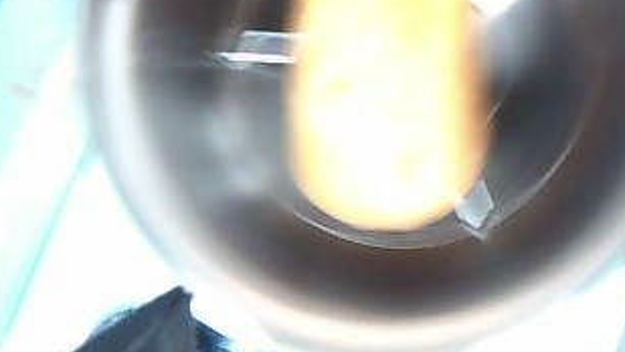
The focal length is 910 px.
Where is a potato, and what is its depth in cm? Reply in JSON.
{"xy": [389, 108], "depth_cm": 22.9}
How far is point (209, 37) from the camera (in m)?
0.251
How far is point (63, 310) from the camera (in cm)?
30.0
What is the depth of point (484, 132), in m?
0.238
